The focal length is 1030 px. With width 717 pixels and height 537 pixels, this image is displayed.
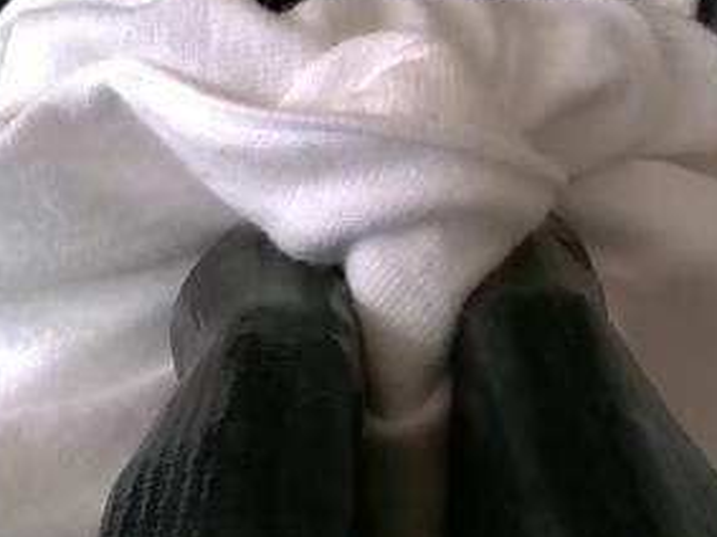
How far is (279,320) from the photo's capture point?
0.07m

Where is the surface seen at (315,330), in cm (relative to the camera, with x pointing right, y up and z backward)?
(-0.3, -0.4, -6.9)

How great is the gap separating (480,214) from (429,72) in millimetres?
11

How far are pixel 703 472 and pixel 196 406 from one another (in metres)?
0.03

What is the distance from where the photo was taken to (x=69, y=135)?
94 mm

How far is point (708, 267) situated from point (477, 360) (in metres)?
0.05

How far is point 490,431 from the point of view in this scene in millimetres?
66

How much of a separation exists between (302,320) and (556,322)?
1.7 centimetres

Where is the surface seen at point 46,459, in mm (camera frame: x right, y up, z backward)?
(-30, -18, -97)

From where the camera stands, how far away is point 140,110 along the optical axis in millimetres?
90

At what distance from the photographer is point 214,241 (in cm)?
9.0

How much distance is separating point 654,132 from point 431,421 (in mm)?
51

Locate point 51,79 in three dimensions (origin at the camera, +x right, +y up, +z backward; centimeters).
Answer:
(-2.8, 1.7, -9.1)

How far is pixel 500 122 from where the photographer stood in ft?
0.25

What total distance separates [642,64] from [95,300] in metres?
0.06

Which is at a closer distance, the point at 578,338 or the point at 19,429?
the point at 578,338

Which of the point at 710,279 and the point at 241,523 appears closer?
the point at 241,523

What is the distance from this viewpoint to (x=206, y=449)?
0.208 ft

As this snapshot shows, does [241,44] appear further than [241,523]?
Yes

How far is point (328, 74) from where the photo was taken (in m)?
0.08

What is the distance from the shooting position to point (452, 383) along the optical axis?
0.07 metres
